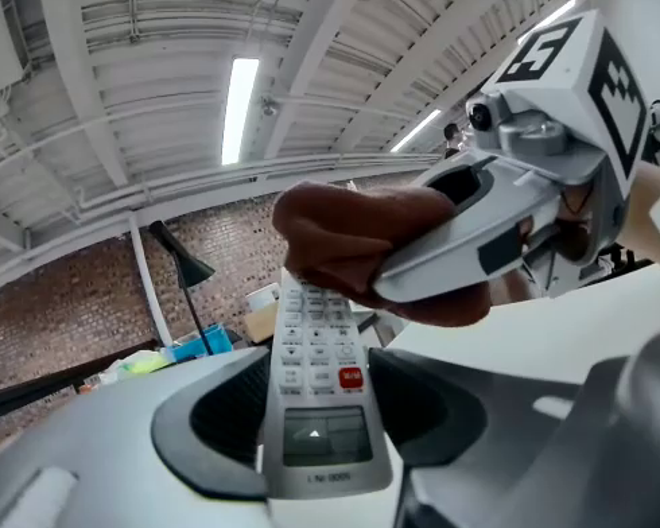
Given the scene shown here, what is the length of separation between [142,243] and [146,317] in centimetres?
92.0

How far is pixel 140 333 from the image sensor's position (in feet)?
5.702

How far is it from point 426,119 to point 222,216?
11.839 feet

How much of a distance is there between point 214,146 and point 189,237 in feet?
4.113

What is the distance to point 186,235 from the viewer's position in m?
2.238

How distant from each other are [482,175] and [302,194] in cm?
9.9

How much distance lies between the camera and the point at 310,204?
96 mm

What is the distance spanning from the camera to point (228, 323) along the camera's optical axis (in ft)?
7.468

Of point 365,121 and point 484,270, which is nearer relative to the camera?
point 484,270

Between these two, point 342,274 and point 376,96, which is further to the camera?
point 376,96

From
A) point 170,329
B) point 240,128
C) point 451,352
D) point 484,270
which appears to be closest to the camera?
point 484,270

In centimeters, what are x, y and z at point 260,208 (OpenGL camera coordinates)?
(-102.6, 83.0, -284.3)

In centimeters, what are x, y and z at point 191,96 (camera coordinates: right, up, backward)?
(-131.0, 161.8, -133.8)

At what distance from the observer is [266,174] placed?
111.89 inches

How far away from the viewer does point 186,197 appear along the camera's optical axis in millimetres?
2299

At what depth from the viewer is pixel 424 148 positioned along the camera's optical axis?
4810 mm

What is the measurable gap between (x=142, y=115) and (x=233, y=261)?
1977mm

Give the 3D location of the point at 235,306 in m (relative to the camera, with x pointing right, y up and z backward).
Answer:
(-1.175, -0.545, -2.367)

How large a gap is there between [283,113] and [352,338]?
245.1cm

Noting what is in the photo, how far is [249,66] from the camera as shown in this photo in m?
0.966

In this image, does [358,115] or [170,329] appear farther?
[358,115]

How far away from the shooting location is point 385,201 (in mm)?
97

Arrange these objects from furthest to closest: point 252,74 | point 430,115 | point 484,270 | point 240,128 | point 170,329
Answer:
point 430,115 → point 170,329 → point 240,128 → point 252,74 → point 484,270
